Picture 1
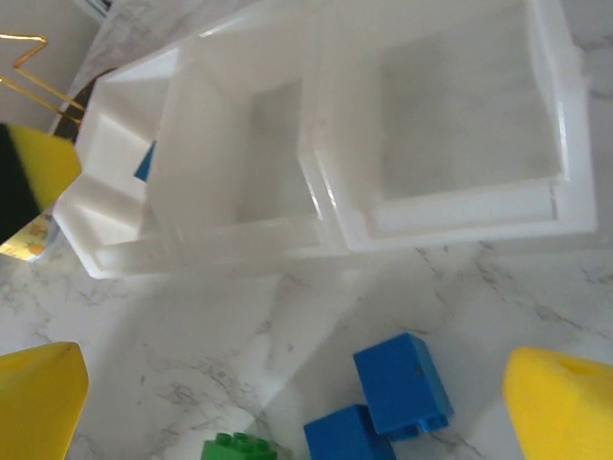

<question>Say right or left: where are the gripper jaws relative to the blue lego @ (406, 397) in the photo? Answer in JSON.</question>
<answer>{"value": "left"}</answer>
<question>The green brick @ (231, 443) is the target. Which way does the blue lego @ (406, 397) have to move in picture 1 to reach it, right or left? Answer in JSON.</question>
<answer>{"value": "left"}</answer>
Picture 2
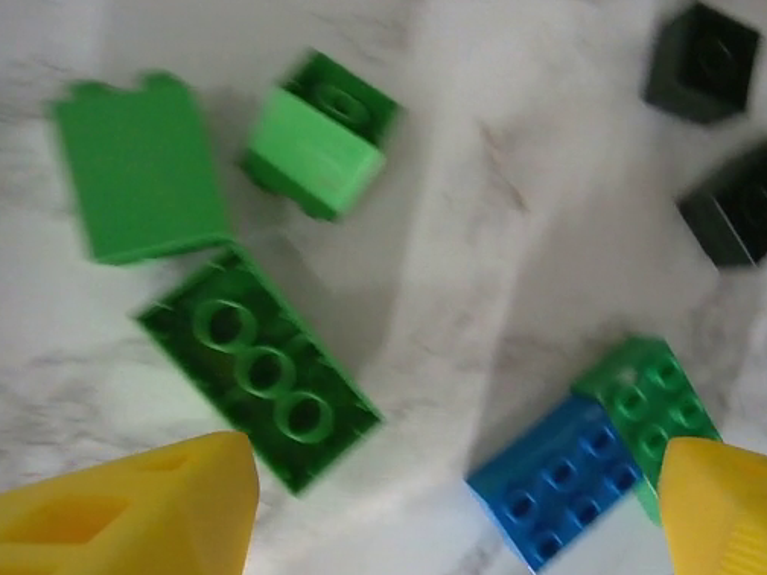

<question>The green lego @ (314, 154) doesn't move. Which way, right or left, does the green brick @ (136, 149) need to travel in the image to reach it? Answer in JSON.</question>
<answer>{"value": "right"}</answer>
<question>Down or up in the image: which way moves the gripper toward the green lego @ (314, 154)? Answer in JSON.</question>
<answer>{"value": "up"}</answer>
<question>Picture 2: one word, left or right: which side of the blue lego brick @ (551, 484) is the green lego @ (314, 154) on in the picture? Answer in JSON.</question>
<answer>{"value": "left"}</answer>
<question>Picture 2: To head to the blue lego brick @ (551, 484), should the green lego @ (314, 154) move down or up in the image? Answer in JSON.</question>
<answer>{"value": "down"}</answer>
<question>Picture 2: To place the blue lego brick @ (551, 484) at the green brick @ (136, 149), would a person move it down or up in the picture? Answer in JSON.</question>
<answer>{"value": "up"}</answer>
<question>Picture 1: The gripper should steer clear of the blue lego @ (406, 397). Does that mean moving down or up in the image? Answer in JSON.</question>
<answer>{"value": "up"}</answer>
